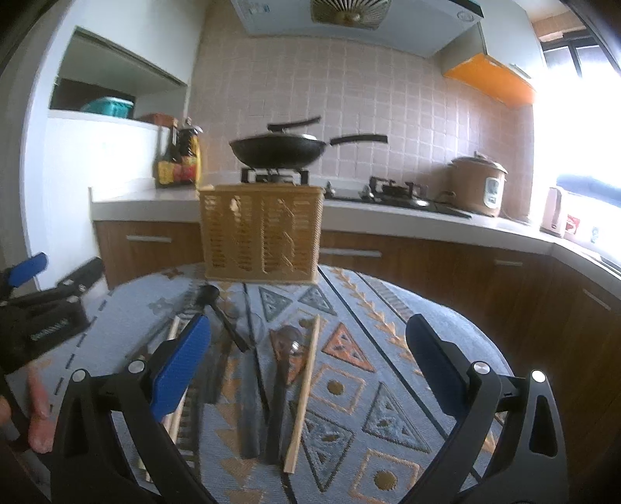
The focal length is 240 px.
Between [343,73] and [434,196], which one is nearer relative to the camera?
[343,73]

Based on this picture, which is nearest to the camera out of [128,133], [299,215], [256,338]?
[256,338]

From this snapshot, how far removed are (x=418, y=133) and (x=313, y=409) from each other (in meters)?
1.144

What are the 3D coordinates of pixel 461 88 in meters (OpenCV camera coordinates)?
(0.790, -0.857, 0.829)

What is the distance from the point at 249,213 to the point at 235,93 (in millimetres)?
892

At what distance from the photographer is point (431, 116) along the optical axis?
899 millimetres

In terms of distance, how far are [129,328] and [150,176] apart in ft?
2.429

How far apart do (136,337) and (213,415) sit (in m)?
0.144

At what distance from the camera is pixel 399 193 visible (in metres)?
0.710

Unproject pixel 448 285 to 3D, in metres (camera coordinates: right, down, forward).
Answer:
(0.360, 0.086, 0.539)

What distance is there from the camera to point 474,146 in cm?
93.5

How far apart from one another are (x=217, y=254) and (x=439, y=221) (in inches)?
17.54

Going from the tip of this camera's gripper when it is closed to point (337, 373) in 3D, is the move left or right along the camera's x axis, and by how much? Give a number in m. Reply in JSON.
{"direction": "right", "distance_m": 0.026}

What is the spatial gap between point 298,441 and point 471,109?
143.8 cm

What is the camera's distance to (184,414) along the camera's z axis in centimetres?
14.3

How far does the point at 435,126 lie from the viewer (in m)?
0.915

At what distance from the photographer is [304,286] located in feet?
1.191

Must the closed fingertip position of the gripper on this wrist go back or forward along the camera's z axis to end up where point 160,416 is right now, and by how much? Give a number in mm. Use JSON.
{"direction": "back", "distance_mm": 76}

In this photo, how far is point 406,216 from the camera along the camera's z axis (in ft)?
1.515

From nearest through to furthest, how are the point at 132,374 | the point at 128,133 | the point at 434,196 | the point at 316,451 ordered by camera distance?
the point at 132,374
the point at 316,451
the point at 128,133
the point at 434,196

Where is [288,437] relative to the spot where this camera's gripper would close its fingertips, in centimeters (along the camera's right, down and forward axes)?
(-1.7, 10.3, 1.2)

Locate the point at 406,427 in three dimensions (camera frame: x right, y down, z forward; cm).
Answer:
(8.0, 14.4, 14.6)

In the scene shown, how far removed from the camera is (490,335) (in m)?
0.614

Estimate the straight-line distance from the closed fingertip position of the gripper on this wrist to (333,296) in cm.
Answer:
21.6

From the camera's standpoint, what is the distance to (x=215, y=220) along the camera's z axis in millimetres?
326

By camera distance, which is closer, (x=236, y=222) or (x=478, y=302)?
(x=236, y=222)

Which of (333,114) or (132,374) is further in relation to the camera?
(333,114)
